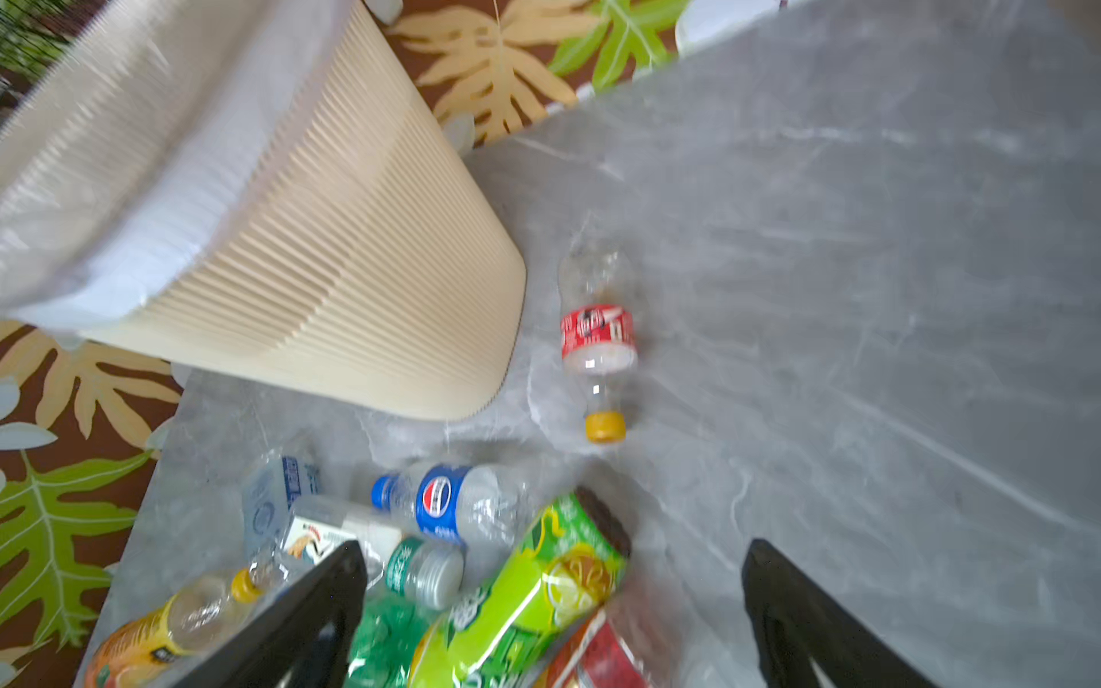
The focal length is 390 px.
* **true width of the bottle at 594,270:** 5.7 cm.
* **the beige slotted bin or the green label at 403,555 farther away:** The green label.
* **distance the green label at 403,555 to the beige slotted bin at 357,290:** 21.1 cm.
